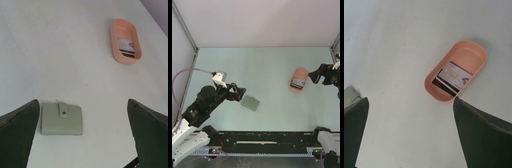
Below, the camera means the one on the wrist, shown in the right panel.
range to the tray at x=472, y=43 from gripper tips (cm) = 34.6
